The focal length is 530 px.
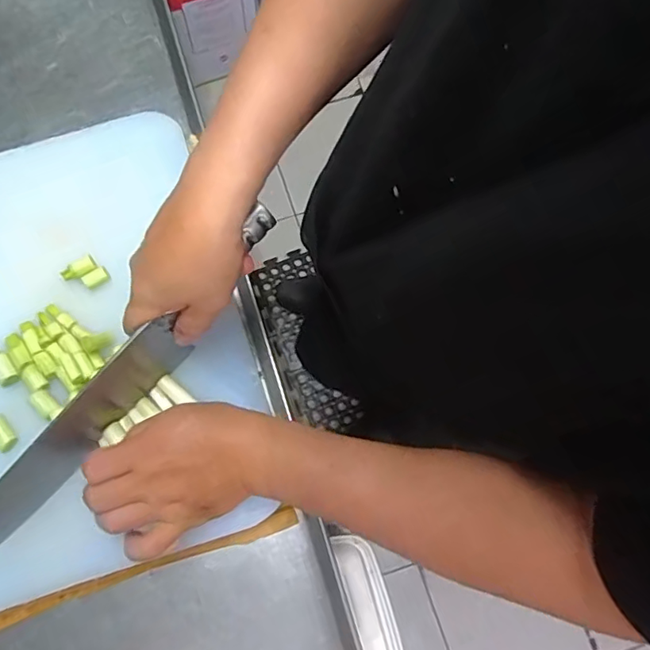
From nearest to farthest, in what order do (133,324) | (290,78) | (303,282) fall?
(290,78) < (133,324) < (303,282)

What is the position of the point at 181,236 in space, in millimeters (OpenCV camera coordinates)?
(-91, -56, 325)

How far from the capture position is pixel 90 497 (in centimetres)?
37.0

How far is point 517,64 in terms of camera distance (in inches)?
7.94

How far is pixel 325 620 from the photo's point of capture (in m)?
0.425

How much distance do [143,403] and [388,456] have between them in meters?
0.208

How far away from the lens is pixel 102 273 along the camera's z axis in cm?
45.4

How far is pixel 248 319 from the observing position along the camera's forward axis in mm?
484

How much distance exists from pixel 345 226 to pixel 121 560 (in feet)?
1.002

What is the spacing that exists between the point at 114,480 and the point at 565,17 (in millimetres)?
365

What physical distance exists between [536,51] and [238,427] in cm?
29.2

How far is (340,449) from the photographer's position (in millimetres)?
368

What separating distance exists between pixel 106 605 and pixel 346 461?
0.242 metres

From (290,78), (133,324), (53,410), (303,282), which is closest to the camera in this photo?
(290,78)

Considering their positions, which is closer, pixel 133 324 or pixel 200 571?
pixel 133 324

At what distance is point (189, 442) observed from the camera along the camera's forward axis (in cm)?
37.5

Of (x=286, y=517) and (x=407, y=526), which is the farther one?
(x=286, y=517)

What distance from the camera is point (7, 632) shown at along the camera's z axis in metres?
0.412

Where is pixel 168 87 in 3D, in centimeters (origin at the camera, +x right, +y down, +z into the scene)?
(-16.8, -25.1, 54.7)

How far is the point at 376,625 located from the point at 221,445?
64.3 centimetres

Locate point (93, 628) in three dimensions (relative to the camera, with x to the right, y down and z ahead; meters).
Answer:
(-0.188, 0.243, 0.419)

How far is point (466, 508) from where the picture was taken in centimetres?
31.2

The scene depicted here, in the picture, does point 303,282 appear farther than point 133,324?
Yes
